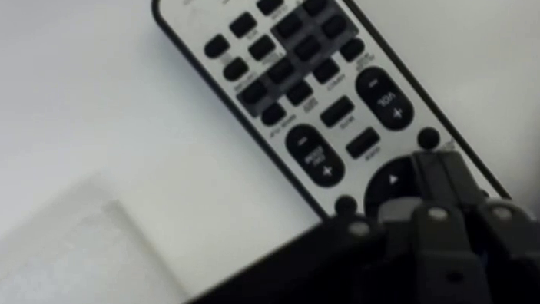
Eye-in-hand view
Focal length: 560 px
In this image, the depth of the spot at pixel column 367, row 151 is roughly 6.7 in.
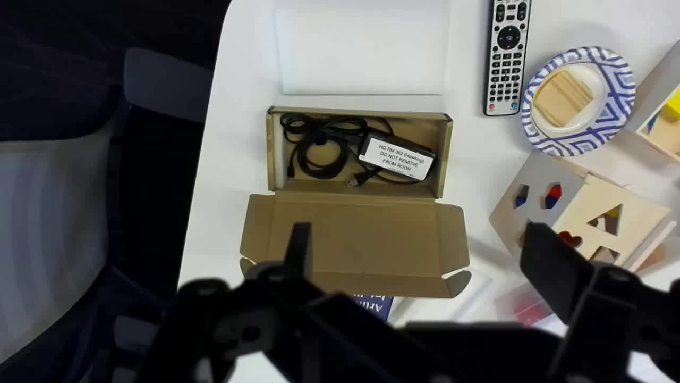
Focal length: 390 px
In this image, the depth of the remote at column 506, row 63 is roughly 20.8 in.
